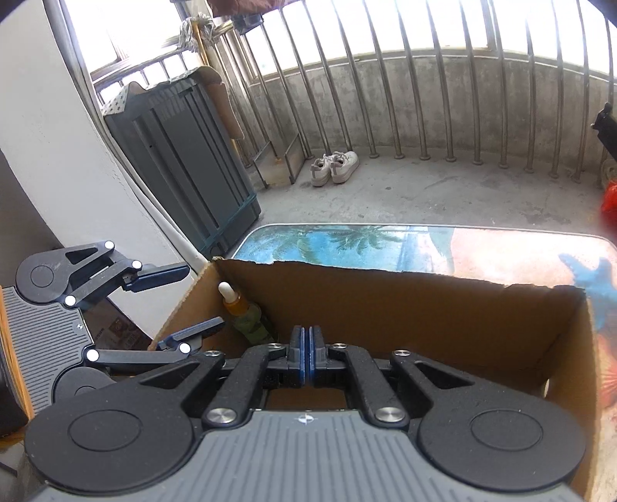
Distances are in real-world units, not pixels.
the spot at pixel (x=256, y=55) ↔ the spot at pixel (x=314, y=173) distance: 0.84 m.
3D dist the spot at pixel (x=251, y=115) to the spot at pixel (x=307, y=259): 1.68 m.
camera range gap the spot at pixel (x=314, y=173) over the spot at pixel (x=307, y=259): 1.03 m.
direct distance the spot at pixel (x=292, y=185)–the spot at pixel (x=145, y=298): 0.97 m.
